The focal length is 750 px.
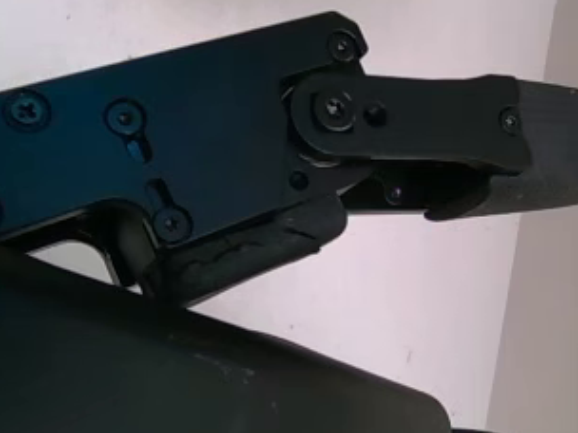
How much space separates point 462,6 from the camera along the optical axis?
1.707ft

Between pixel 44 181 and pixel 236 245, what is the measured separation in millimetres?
22

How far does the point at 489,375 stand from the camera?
1.962 ft

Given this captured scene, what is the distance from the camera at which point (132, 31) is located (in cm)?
27.4

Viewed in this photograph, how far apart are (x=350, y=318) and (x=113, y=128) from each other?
340 millimetres

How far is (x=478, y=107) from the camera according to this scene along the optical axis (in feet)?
0.320

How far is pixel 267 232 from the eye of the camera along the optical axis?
8.8 cm

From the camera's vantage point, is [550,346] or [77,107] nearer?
[77,107]

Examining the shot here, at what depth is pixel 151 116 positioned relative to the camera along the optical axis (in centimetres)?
8.3

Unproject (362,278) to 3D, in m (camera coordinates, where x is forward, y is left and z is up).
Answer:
(0.420, -0.042, -0.035)

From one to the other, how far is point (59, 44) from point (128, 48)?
2.8 centimetres

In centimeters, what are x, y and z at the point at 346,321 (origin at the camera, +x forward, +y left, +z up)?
(40.6, -3.2, -5.7)

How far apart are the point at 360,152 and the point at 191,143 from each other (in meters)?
0.020

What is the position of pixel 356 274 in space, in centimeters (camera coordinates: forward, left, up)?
(41.3, -3.8, -3.2)

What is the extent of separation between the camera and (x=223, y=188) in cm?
8.4

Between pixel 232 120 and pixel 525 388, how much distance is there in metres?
0.597

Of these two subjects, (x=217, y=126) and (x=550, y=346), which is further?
(x=550, y=346)

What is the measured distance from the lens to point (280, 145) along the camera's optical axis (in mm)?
88

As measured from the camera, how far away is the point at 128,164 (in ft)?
0.264

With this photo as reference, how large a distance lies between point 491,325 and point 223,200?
1.815 feet
